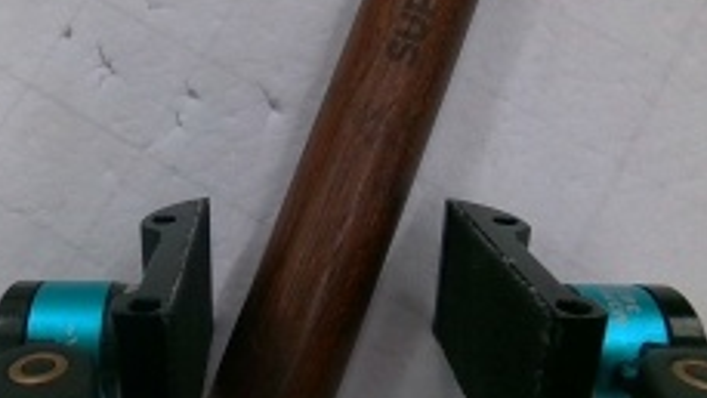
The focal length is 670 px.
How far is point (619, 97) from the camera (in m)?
0.116
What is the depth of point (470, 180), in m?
0.114
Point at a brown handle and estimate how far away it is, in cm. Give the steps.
Pixel: (313, 282)
Edge pixels: (302, 157), (407, 195)
Apparent size = sqrt((407 - 302)**2 + (195 - 157)**2) = 112 px
Real size ~ 1.7 cm
Depth = focal length * real size / apparent size = 670 * 1.7 / 112 = 10.2 cm
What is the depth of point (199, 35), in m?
0.120
